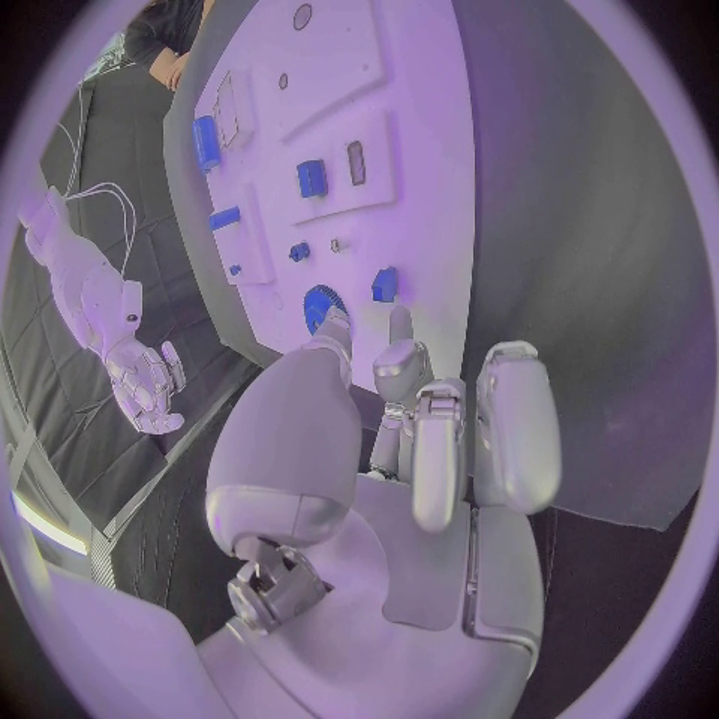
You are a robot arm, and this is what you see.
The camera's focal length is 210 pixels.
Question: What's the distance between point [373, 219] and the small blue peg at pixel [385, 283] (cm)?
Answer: 4.2

